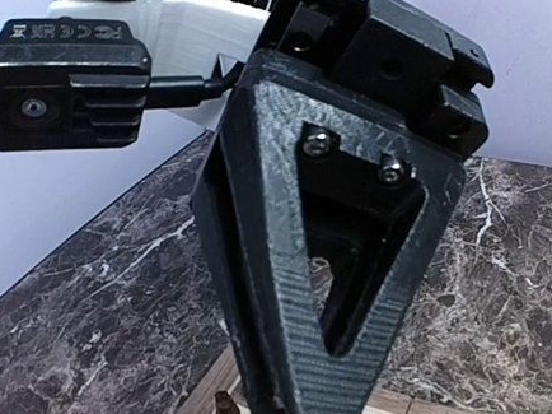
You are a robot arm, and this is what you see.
- What's the distance to the spot at (159, 35) from the camera position in inches? Round it. Leave out the unit.
= 5
- What's the distance to the spot at (421, 274) from the camera position in inches? Round it. Leave out the unit.
= 4
- What's the distance to the spot at (140, 54) from the camera position in inches? Round it. Leave out the unit.
= 4
- What's the distance to the spot at (111, 252) from the camera position in inches? Round it. Leave out the unit.
= 20
- What's the distance to the spot at (214, 116) from the camera position in inches? Round it. Leave out the unit.
= 5
